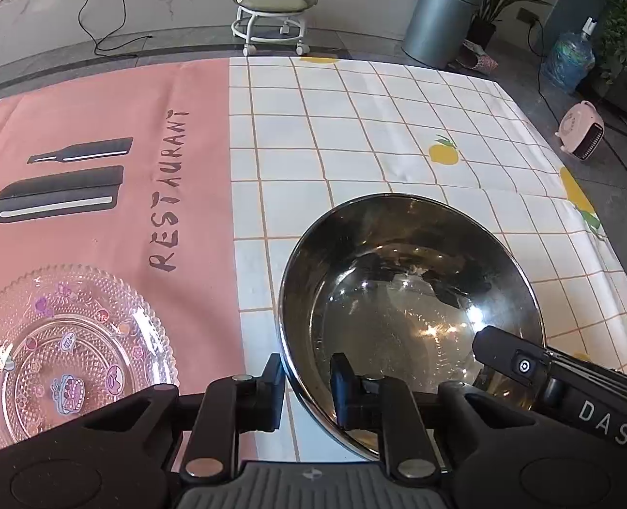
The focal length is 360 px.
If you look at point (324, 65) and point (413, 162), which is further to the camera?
point (324, 65)

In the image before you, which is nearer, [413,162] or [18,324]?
[18,324]

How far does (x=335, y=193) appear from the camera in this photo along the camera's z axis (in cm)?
27.9

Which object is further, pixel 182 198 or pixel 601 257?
pixel 601 257

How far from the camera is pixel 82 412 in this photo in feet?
0.525

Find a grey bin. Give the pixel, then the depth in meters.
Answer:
[439, 19], 1.186 meters

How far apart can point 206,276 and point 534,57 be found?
2.507 meters

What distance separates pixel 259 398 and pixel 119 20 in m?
1.615

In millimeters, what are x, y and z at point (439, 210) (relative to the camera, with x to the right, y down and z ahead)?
(67, -24, 184)

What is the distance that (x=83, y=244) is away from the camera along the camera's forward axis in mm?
216

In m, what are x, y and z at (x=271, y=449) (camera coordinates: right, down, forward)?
(-0.022, 0.104, 0.174)

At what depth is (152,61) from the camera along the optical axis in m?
1.048

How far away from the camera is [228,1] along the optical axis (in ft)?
3.826

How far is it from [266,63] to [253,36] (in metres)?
0.978

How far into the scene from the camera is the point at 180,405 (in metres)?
0.088

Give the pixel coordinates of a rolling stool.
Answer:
(272, 14)

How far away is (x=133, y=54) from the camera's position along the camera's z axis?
3.492 feet

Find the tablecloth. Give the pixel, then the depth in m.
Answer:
[383, 113], 0.355 m

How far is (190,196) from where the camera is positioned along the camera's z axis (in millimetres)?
253

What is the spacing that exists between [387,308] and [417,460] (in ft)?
0.445
